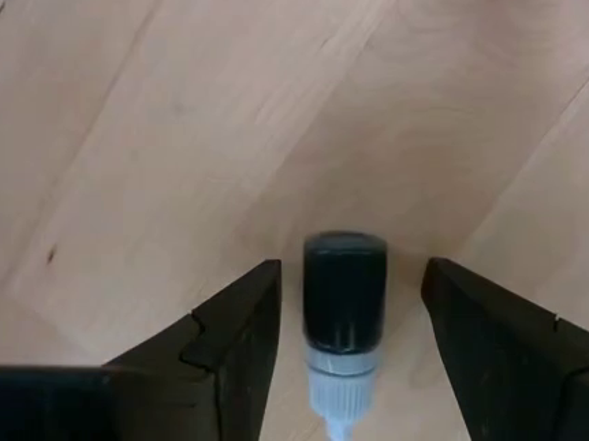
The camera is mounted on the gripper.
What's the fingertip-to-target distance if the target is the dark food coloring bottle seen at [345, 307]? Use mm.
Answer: about 17 millimetres
